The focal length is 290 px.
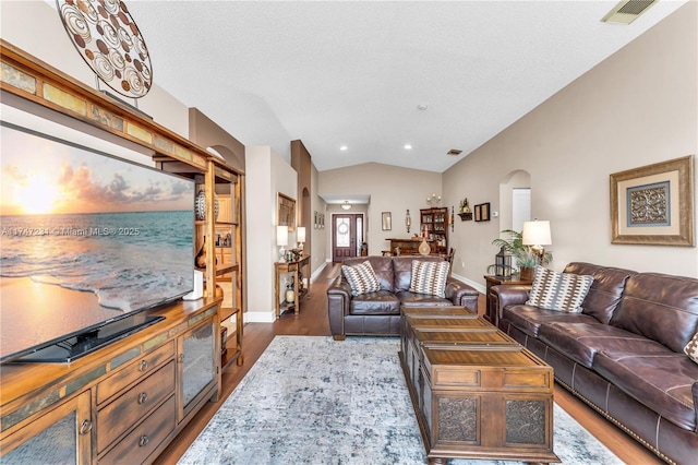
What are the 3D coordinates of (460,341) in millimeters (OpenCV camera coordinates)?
(760, 737, 1948)

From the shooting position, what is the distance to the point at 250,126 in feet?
14.0

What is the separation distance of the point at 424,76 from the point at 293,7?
1812 mm

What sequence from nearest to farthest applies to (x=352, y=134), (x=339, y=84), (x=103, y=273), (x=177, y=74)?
(x=103, y=273)
(x=177, y=74)
(x=339, y=84)
(x=352, y=134)

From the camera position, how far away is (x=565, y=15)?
2.42 meters

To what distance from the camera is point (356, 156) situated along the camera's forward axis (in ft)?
25.9

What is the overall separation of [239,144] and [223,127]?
41cm

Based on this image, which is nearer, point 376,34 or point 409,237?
point 376,34

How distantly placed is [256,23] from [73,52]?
4.31 feet

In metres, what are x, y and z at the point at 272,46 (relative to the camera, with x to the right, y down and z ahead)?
(-0.74, -1.79, 2.76)

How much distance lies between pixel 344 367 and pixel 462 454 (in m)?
1.38

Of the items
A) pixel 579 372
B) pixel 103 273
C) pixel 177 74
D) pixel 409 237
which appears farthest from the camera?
pixel 409 237

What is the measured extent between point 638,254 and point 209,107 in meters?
4.73

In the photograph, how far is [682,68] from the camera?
7.74ft

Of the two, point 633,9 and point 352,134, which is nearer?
point 633,9

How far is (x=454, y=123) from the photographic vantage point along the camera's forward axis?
500 centimetres

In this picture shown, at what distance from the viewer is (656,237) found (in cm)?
258

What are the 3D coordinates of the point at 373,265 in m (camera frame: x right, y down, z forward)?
(0.36, 0.48, 4.18)

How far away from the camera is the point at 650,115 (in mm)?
2621

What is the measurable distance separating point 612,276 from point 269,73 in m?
4.05

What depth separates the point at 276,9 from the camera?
7.64 ft

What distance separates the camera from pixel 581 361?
6.88 feet

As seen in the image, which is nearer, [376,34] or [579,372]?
[579,372]
